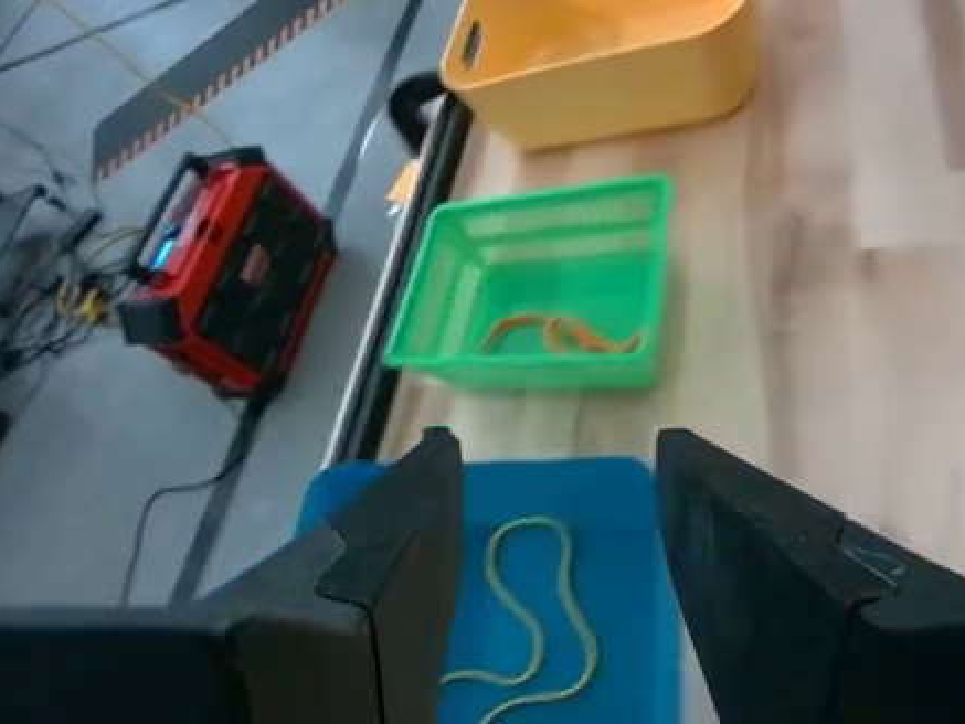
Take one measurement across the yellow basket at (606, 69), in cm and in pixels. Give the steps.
Actual span ~ 20.3 cm
Opposite edges: (442, 63), (755, 21)
Span in pixels = sqrt((755 - 442)**2 + (63 - 21)**2) = 316 px
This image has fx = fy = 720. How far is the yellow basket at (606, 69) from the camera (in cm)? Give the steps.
Depth = focal length * actual span / span in pixels = 720 * 20.3 / 316 = 46.3 cm
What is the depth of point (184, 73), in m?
3.006
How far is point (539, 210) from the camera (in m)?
0.421
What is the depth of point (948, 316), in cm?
33.2
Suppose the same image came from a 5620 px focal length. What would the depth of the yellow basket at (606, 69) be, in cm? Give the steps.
Depth = focal length * actual span / span in pixels = 5620 * 20.3 / 316 = 361.0 cm
